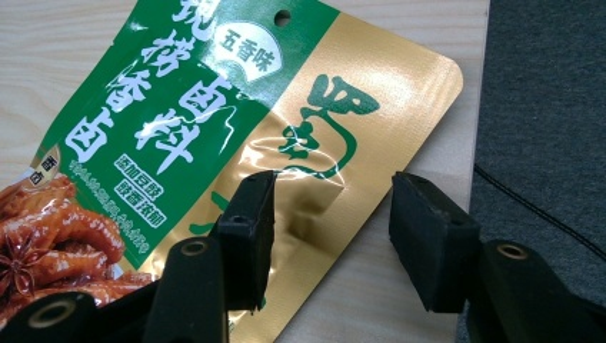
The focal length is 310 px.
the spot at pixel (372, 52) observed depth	12.1 centimetres
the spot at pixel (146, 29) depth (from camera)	15.8 centimetres
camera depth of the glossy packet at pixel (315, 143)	12.1 centimetres
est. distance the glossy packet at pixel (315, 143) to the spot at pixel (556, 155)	89.3 centimetres
